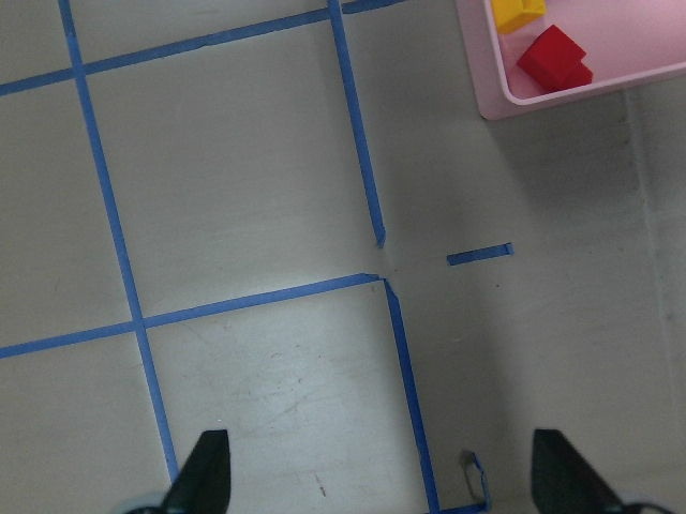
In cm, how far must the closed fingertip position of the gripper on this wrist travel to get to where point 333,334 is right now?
30.8

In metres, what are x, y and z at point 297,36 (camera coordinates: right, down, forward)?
(-0.044, -0.200, 0.447)

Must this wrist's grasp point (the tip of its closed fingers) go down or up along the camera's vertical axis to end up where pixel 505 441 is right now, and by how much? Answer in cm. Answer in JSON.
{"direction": "down", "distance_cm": 11.5}

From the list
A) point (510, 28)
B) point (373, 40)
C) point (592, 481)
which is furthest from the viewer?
point (373, 40)

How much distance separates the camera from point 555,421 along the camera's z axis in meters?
0.47

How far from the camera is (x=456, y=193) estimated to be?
453 mm

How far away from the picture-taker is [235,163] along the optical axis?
0.46 metres

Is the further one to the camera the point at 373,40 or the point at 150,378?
the point at 150,378

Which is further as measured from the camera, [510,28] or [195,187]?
[195,187]

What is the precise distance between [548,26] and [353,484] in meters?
0.46

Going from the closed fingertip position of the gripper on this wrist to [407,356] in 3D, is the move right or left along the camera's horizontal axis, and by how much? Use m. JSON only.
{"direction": "right", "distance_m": 0.046}

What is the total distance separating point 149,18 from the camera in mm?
450

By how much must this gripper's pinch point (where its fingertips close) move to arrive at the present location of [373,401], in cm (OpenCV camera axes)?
(1.4, 7.7, 31.0)

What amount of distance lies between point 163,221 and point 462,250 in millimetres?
279

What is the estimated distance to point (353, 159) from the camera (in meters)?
0.45

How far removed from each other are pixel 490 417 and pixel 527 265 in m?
0.15

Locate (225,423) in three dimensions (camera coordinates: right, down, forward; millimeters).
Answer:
(-115, 158, 477)

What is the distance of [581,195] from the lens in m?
0.45

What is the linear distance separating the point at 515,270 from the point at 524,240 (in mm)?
29

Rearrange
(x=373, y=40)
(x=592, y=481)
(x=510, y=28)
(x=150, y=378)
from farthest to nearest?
(x=150, y=378) → (x=373, y=40) → (x=510, y=28) → (x=592, y=481)

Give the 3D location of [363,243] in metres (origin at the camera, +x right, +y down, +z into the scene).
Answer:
(0.017, -0.014, 0.459)

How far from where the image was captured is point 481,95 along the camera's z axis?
1.377ft

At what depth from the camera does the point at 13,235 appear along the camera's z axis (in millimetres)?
470

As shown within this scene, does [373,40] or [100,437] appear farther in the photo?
[100,437]

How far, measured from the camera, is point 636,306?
0.45 m

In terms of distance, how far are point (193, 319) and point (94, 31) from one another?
0.917 feet

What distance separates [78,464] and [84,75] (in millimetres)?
372
